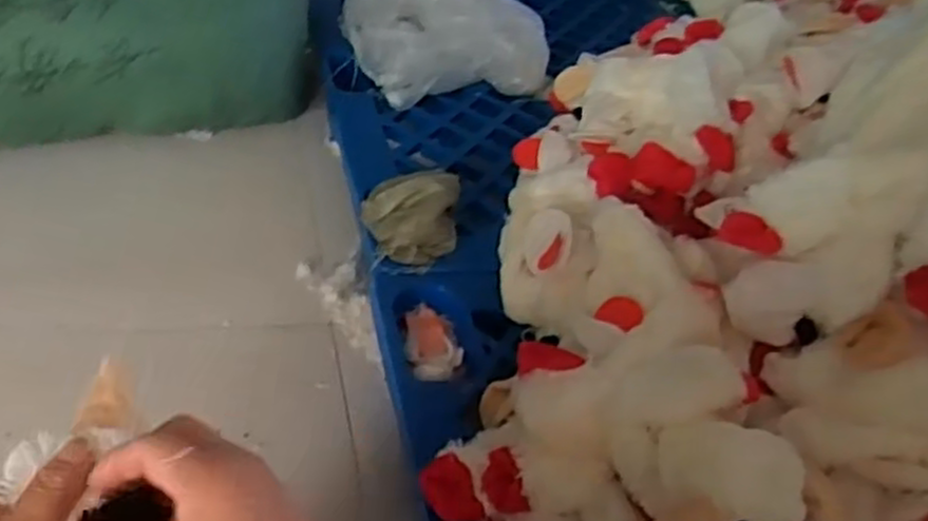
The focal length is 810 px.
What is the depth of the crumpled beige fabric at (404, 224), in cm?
128.7
